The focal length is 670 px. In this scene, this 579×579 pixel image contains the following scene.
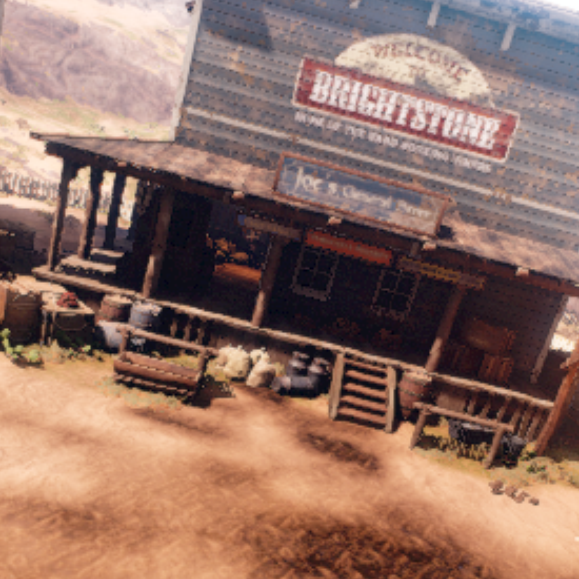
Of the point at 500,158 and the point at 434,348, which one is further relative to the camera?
the point at 500,158

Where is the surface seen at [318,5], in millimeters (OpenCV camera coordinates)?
(614, -5963, 15630)

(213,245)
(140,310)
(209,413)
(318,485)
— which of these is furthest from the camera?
(213,245)

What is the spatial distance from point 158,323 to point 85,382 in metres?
2.80

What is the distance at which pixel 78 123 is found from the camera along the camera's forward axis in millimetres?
46530

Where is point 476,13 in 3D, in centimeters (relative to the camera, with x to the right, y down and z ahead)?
(398, -572, 1549)

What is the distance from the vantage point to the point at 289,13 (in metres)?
15.7

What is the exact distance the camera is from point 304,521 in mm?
8869

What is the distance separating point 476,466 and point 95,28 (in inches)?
2144

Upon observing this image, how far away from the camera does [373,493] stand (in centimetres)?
1032

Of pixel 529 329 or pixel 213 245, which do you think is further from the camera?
pixel 213 245

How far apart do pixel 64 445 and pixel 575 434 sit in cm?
1219

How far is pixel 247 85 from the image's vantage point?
52.1ft

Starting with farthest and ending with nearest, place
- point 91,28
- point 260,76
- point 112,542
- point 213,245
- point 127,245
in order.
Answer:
point 91,28 > point 213,245 > point 127,245 > point 260,76 > point 112,542

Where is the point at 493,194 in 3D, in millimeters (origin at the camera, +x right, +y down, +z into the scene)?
(4692, -2057, 16115)

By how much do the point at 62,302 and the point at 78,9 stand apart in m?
55.3

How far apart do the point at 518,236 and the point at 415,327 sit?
315cm

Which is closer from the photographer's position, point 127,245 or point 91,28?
point 127,245

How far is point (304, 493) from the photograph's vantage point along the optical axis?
9.67m

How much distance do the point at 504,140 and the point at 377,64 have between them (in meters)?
3.30

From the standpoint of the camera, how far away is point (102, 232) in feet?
95.6

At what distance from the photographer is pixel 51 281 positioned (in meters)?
14.7

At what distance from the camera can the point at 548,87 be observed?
15.8 m
